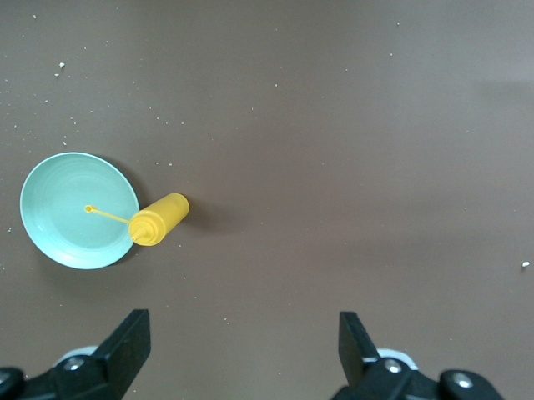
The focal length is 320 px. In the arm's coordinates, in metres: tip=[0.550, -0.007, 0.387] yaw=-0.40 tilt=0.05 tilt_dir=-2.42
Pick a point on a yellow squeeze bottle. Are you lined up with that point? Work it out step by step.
Yellow squeeze bottle: at (156, 220)
Where the gripper would land: (265, 200)
Gap right in the image ~ -0.137 m
Gap up in the image ~ -0.002 m
Image right, in the arm's axes = (cos(yaw), sin(yaw)) = (cos(-0.40), sin(-0.40)) = (0.921, -0.389)
Image up, in the arm's axes = (-sin(yaw), cos(yaw)) = (0.389, 0.921)
Move = gap right * image right + gap up * image up = -0.137 * (0.921, -0.389) + (-0.002) * (0.389, 0.921) = (-0.127, 0.051) m
Target = tip + move = (0.550, -0.007) + (-0.127, 0.051) = (0.423, 0.044) m
Length of the move = sqrt((-0.127)**2 + 0.051**2) = 0.137 m
Lined up (within 0.02 m)? 0.137 >= 0.02, so no
